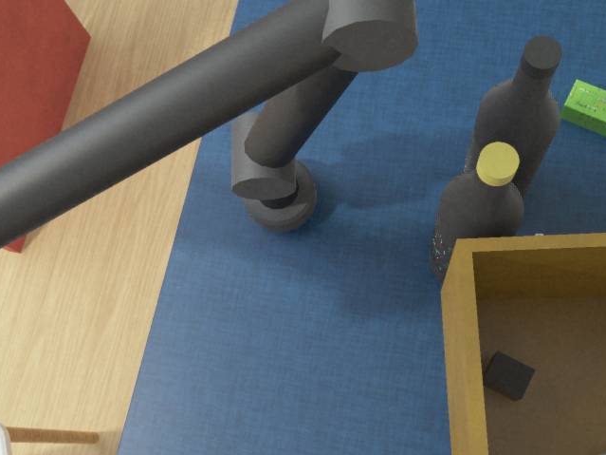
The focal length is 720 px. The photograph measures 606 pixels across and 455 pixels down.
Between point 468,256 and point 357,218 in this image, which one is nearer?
point 468,256

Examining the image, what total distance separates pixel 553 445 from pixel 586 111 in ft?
1.241

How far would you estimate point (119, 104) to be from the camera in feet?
1.662

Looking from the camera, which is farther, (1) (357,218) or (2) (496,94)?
(1) (357,218)

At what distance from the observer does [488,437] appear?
0.777 metres

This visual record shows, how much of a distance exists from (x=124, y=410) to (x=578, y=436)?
47.94 inches

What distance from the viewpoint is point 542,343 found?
0.799 m

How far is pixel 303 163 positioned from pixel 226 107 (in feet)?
1.205

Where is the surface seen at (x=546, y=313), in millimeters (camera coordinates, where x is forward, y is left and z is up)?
(808, -272, -96)

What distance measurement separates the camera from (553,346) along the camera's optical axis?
2.614ft

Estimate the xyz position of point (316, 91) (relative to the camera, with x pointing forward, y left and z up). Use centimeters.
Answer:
(57.7, -1.1, 10.8)

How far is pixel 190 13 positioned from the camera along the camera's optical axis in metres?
2.032

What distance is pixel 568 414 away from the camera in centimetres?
77.4

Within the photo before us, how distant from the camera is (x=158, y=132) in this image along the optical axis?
501mm

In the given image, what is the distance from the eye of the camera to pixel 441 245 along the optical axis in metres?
0.718

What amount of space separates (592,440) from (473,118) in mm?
392
